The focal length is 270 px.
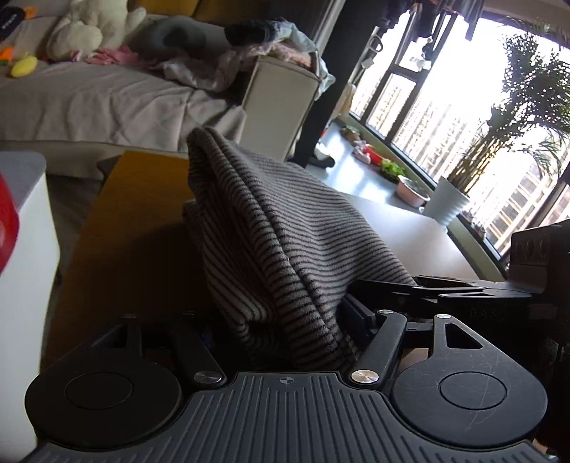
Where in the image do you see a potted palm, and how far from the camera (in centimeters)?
[449,203], 171.9 centimeters

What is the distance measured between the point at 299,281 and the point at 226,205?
0.053m

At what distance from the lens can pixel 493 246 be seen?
1.663m

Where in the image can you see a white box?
(25, 249)

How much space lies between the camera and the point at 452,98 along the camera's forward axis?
80.46 inches

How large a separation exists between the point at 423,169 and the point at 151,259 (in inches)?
111.60

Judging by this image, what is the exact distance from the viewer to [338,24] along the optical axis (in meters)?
1.020

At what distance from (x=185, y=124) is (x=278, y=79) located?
1.122ft

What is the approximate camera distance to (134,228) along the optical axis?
19.8 cm

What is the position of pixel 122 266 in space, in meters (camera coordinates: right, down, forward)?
(-0.120, 0.022, 0.168)

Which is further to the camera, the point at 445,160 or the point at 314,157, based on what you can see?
the point at 445,160

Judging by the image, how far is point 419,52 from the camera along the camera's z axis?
7.633 ft

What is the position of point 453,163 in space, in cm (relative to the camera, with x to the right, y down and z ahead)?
(158.6, -69.3, 210.4)

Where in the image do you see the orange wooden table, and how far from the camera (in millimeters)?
(143, 199), 227 millimeters

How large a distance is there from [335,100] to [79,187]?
1.380 meters

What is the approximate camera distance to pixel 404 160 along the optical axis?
257.6 cm

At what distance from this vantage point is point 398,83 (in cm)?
276.6

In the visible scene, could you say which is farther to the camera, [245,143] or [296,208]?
[245,143]

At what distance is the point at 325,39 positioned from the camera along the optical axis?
3.385ft

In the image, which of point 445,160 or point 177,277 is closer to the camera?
point 177,277
